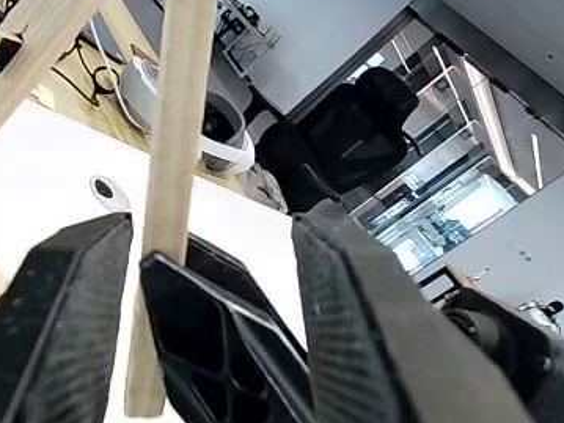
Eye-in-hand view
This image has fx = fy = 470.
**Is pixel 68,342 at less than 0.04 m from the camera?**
No

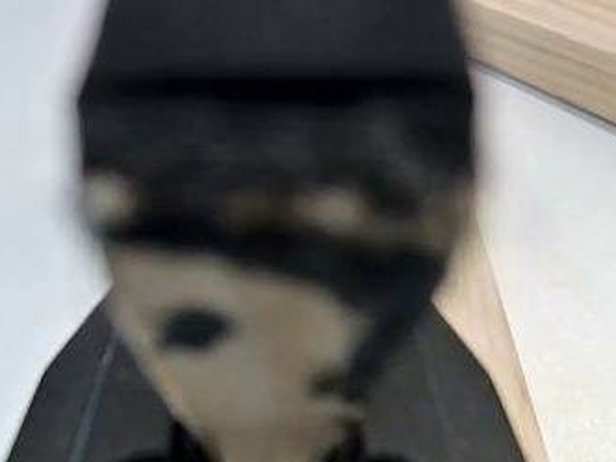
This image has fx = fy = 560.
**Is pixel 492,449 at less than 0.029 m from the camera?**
No

